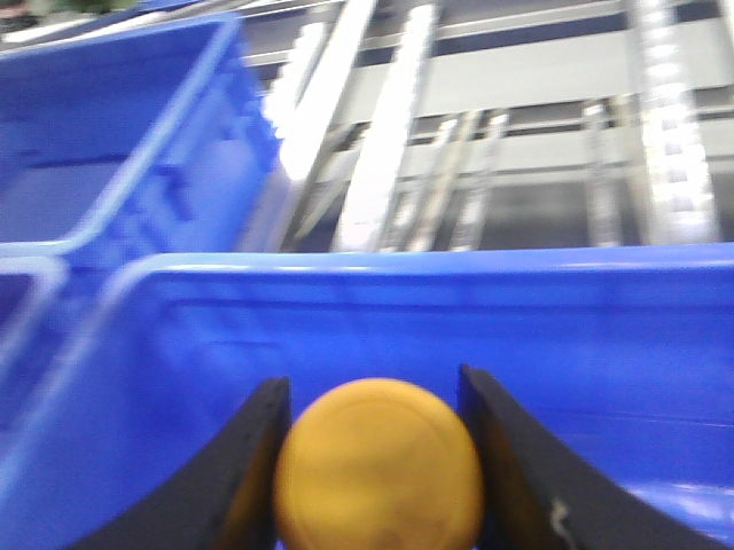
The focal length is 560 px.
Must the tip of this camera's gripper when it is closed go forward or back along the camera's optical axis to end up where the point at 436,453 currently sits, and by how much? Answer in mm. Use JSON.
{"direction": "back", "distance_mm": 20}

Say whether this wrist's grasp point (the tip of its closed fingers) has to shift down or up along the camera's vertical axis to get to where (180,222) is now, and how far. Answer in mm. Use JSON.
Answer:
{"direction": "up", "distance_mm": 66}

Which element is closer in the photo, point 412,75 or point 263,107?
point 263,107

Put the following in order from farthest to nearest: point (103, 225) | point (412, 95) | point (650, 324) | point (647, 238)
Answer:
point (412, 95)
point (647, 238)
point (103, 225)
point (650, 324)

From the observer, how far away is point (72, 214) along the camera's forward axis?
0.707 metres

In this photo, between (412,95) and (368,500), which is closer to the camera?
(368,500)

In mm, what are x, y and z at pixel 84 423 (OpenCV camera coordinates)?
(-154, 89, 315)

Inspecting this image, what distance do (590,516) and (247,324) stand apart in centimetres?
33.0

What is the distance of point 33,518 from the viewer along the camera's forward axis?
0.930 feet

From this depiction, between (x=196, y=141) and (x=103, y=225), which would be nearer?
(x=103, y=225)

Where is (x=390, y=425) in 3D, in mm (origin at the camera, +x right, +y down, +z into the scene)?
(5, 29, 100)

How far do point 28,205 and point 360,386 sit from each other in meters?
0.782

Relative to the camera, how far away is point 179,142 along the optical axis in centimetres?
48.8

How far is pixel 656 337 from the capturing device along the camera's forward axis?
30.3 cm

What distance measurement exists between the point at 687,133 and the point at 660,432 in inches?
12.62

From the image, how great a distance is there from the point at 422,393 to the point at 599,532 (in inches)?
1.79

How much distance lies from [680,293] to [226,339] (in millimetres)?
282

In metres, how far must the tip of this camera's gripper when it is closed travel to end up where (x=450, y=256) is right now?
0.192

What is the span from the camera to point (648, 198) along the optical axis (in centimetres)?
51.2

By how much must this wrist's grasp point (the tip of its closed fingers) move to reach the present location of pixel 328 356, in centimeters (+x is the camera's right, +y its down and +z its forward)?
(-2.7, 3.4, 27.4)

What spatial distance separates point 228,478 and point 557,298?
0.810 ft

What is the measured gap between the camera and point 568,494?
71mm

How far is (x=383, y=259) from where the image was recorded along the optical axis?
312 millimetres

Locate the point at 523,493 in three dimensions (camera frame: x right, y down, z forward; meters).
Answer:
(0.021, 0.031, 0.076)

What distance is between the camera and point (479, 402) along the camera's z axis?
3.86 inches

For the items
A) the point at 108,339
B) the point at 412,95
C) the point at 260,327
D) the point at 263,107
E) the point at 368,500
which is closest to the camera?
the point at 368,500

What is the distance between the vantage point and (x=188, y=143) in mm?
494
